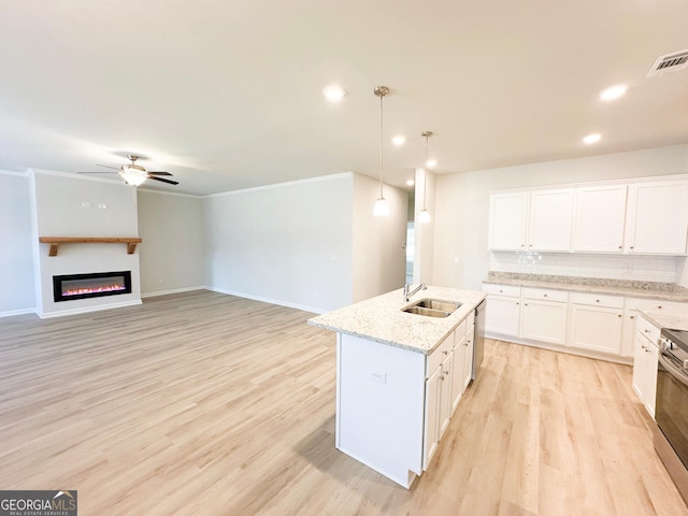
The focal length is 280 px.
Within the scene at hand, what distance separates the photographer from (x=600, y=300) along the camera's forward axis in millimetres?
3430

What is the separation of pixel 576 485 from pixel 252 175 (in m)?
5.70

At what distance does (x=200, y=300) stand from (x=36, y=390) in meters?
4.05

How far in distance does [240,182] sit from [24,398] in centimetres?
454

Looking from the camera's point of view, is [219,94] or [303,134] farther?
[303,134]

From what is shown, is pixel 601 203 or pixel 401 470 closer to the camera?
pixel 401 470

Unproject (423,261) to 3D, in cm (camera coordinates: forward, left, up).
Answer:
(490, -139, -7)

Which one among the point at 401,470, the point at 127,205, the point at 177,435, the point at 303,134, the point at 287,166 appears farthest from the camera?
the point at 127,205

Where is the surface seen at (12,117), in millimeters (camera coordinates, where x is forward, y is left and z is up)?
(2799, 3324, 1406)

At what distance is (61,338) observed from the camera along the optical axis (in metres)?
4.23

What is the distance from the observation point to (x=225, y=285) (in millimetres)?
7746

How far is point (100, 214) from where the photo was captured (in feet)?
19.0

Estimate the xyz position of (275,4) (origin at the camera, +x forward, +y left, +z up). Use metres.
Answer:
(1.42, 0.35, 1.29)

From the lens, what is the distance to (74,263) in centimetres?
552

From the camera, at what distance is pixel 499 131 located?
3.03 meters

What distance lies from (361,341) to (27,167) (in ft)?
22.2

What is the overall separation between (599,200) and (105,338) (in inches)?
285

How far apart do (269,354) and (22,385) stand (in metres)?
2.49

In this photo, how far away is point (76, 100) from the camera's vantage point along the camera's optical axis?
8.01 feet

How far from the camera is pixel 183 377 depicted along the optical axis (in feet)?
10.1

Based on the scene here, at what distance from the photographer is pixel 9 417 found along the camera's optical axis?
2.39 m

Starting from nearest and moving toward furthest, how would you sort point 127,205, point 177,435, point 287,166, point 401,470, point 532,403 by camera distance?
1. point 401,470
2. point 177,435
3. point 532,403
4. point 287,166
5. point 127,205
